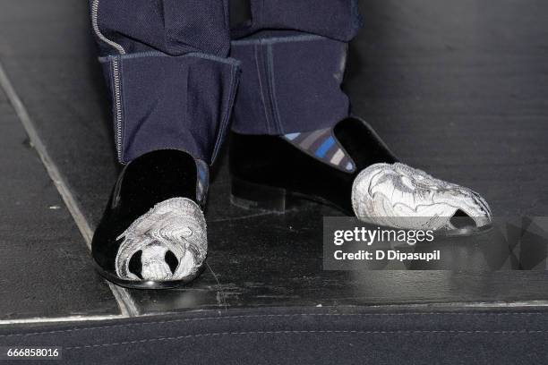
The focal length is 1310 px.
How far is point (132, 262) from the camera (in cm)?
117.9
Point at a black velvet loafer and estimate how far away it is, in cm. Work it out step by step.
Pixel: (348, 180)
Endpoints: (230, 155), (490, 210)
Apparent span = sqrt((490 - 230)**2 + (210 - 155)**2) = 266 px
Physical span ~ 27.3 cm
Depth = focal length * physical span / apparent span = 1310 * 27.3 / 266 = 134.4 cm
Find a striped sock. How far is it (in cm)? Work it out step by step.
Pixel: (322, 148)
Endpoints: (285, 134), (355, 167)
Apparent span = sqrt((355 - 285)**2 + (167 - 134)**2) = 77 px
Physical span ~ 8.0 cm
Depth = focal length * physical span / apparent span = 1310 * 8.0 / 77 = 136.1 cm
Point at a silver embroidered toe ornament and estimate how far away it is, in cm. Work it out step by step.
Pixel: (413, 199)
Endpoints: (352, 190), (490, 211)
Apparent span = sqrt((490 - 352)**2 + (211 - 190)**2) = 140 px
Physical span ~ 13.7 cm
Depth = focal length * physical span / apparent span = 1310 * 13.7 / 140 = 128.2 cm
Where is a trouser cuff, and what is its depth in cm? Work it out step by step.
Pixel: (171, 102)
Endpoints: (114, 102), (232, 102)
Apparent span = 232 - 114 = 118 px
Physical span ~ 11.3 cm
Depth = focal length * physical span / apparent span = 1310 * 11.3 / 118 = 125.4 cm
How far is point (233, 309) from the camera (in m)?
1.152
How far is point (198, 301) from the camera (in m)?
1.170
